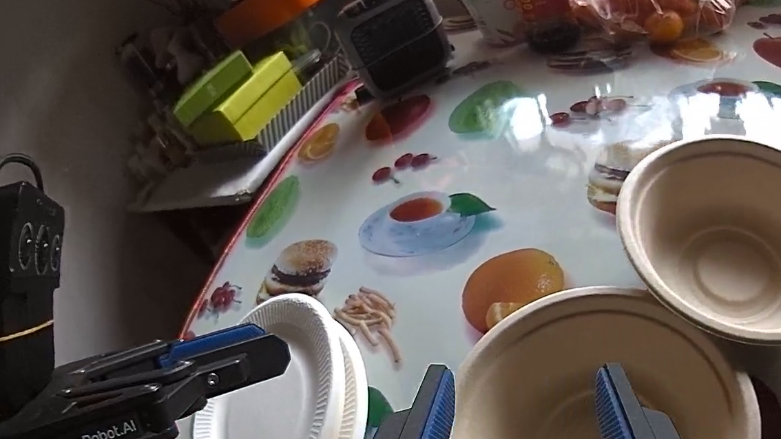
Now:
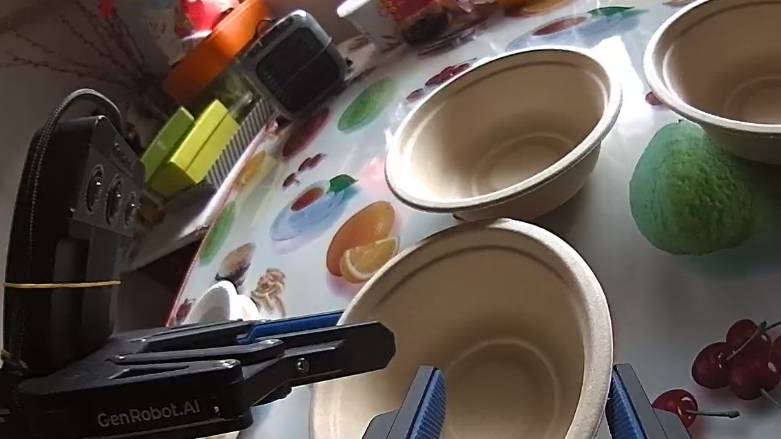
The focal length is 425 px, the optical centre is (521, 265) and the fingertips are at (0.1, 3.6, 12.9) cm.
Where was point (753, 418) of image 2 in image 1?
out of view
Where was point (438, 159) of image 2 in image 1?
[652, 227]
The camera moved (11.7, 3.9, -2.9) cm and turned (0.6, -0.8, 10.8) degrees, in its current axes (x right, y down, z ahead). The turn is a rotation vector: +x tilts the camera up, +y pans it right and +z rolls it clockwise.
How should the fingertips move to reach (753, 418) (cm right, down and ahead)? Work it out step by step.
Match in image 1: out of view, so can't triangulate
Depth by eye ~ 13.0 cm
Right of the camera ~ 8.4 cm
Down from the camera ~ 5.6 cm
From the fingertips = (right, down, depth) - fingertips = (8.4, 5.6, 13.0) - (0.1, 3.6, 12.9) = (8.3, 2.0, 0.1) cm
Between the fingers? no
